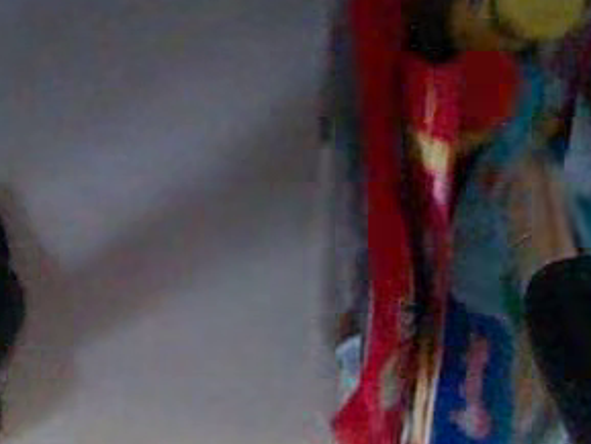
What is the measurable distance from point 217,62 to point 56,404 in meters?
0.279

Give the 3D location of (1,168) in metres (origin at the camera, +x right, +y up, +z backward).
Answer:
(-0.208, 0.038, -0.564)

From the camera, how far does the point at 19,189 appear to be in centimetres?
56.9

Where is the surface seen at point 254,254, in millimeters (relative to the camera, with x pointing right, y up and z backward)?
(-31, -24, -604)

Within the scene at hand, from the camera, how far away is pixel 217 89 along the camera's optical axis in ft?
1.926

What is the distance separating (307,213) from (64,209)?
176mm

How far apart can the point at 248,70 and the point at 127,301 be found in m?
0.189

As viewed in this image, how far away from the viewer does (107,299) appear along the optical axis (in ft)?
1.951

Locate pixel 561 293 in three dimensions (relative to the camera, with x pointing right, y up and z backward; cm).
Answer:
(3.0, -0.8, -9.8)

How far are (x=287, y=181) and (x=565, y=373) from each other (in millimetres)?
510

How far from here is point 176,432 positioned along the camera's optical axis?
1.997 ft

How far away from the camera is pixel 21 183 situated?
56.8 centimetres

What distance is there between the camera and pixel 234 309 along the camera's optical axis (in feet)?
1.989

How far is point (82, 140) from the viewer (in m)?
0.573

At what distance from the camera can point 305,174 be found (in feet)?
1.992

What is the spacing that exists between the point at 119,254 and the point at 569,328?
519 millimetres

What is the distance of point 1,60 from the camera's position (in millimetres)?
556
